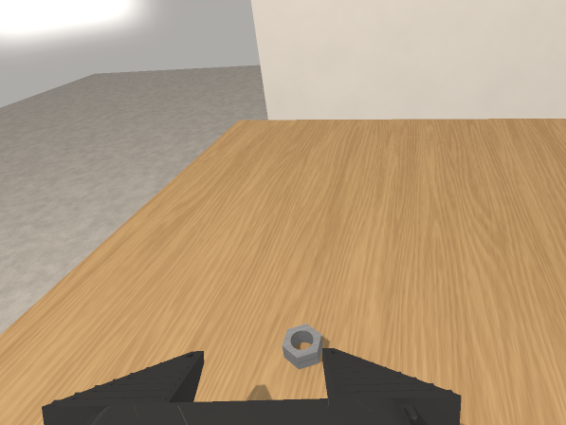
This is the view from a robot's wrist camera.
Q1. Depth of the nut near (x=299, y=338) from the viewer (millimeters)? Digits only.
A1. 206

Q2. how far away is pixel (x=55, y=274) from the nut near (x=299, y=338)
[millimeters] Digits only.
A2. 1674

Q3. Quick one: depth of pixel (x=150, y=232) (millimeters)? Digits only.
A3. 321

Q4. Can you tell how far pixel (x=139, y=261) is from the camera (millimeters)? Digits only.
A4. 289

